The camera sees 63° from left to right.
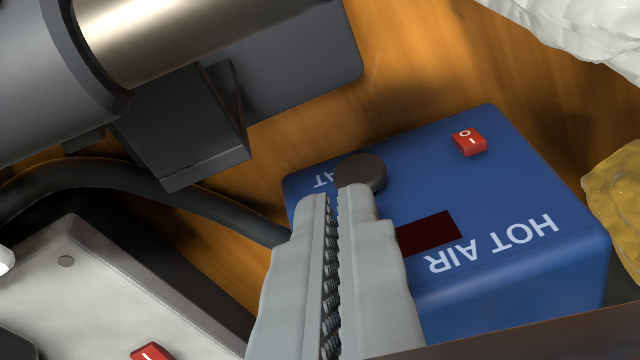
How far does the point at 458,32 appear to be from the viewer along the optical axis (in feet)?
0.769

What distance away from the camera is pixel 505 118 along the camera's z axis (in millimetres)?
247

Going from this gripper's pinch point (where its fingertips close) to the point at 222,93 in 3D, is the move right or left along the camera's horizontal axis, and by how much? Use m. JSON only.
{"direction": "left", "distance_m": 0.043}

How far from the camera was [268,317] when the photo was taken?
113 millimetres

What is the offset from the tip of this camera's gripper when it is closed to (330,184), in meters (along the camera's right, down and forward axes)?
(-0.002, -0.012, 0.060)

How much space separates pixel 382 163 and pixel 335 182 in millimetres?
22

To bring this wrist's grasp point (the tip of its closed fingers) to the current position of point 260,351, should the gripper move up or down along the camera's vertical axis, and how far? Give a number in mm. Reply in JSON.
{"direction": "down", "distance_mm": 19}

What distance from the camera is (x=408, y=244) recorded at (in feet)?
0.678

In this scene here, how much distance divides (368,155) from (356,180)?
0.016m

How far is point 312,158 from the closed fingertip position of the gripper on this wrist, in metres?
0.082

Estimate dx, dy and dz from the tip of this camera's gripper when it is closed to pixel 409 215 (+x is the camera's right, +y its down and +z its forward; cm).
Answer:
(3.0, 0.1, 3.4)

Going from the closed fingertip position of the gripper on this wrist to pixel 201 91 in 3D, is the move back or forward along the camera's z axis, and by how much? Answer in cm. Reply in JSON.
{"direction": "back", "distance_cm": 3.5}

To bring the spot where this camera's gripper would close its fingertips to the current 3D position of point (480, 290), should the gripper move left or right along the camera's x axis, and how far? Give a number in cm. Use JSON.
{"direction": "right", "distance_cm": 5.1}

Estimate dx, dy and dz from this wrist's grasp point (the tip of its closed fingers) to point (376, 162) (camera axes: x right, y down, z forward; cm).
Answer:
(1.7, -2.2, 4.1)

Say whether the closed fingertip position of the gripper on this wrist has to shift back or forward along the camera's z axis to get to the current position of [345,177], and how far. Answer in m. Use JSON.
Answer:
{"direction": "forward", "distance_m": 0.040}

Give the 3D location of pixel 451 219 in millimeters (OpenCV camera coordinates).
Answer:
(53, 16, 210)

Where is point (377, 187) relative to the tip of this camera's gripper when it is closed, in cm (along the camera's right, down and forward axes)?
(1.7, -1.1, 3.5)

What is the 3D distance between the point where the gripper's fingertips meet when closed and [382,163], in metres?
0.050

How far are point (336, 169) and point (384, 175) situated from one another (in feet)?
0.072

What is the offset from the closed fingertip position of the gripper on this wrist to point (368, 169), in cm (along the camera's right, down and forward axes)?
(1.3, -1.9, 4.0)
